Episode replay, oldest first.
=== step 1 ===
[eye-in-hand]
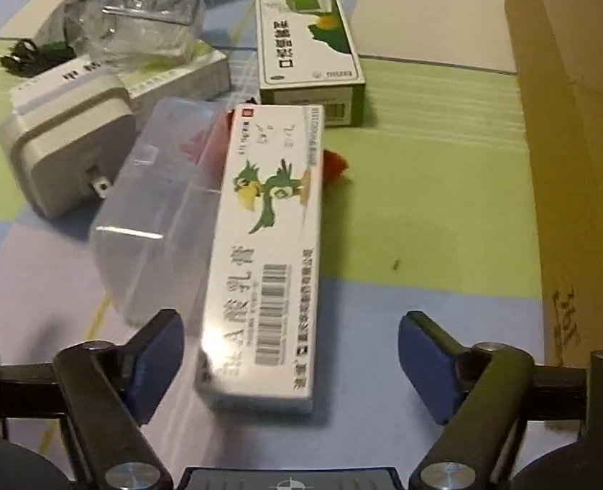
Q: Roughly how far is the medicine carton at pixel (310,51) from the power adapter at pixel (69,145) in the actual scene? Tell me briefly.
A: It comes to 143 millimetres.
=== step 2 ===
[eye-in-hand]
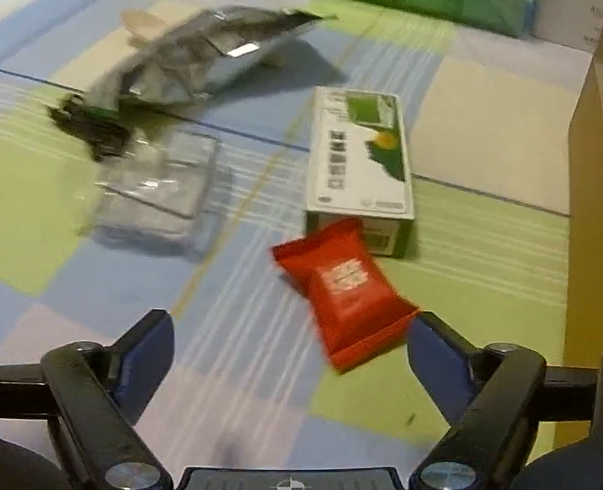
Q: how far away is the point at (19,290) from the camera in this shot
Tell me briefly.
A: I'd say 253 millimetres.
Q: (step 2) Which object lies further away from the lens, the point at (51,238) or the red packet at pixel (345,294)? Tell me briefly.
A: That would be the point at (51,238).
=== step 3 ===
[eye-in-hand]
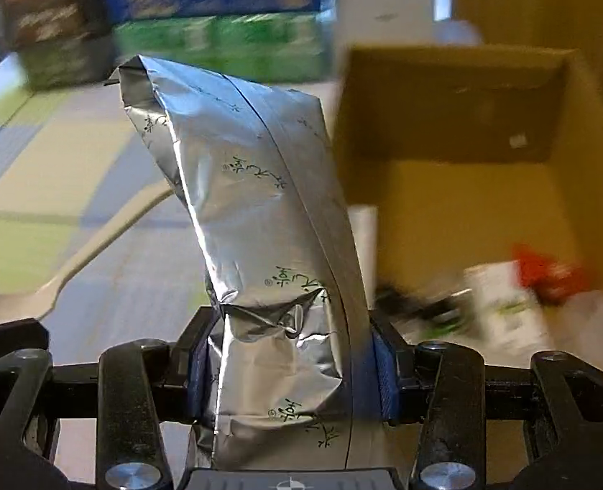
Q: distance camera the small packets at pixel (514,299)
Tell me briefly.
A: Somewhere near 367 millimetres.
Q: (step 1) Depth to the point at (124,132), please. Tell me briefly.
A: Roughly 230 millimetres.
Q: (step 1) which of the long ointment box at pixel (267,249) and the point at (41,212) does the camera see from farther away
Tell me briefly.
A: That's the point at (41,212).
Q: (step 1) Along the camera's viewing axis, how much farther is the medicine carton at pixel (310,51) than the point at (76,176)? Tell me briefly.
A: It's 57 millimetres farther away.
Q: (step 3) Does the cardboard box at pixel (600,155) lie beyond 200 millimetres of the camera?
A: yes
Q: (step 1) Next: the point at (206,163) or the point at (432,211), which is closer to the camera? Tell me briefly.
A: The point at (206,163) is nearer the lens.
